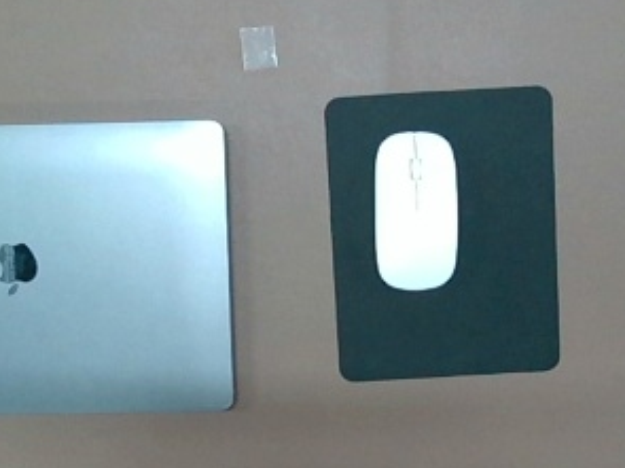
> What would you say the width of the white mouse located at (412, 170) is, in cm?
5.8 cm
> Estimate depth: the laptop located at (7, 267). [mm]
592 mm
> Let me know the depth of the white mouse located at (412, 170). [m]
0.592 m
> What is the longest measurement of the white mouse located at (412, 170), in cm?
11.3 cm
